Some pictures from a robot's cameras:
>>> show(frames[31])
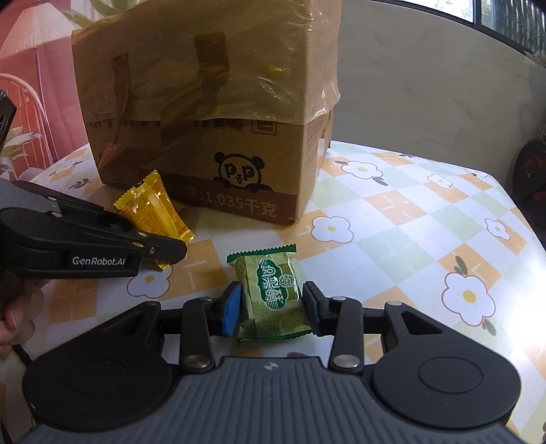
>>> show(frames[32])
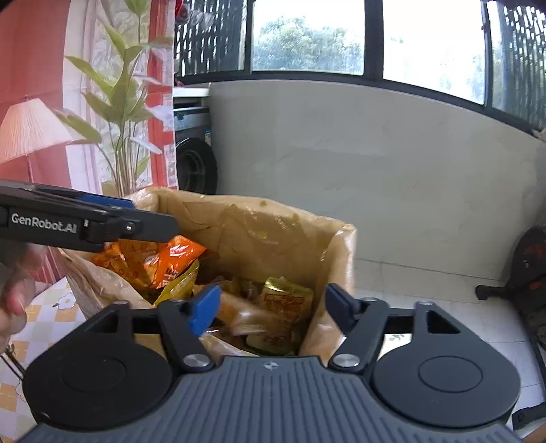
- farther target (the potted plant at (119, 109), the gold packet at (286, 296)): the potted plant
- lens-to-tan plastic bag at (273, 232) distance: 311 mm
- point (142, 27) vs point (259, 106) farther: point (259, 106)
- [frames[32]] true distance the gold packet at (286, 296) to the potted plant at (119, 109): 637 mm
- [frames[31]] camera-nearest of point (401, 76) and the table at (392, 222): the table at (392, 222)
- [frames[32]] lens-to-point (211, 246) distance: 356 mm
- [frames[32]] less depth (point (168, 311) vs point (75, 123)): point (168, 311)
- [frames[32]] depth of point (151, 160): 699 mm
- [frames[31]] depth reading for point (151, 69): 170 mm
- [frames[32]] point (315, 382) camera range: 49 mm
